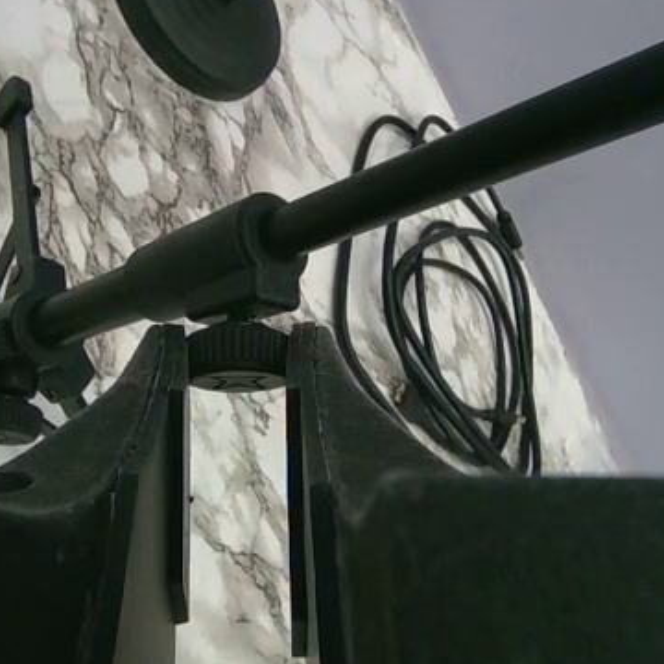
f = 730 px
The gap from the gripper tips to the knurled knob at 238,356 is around 18 millimetres.
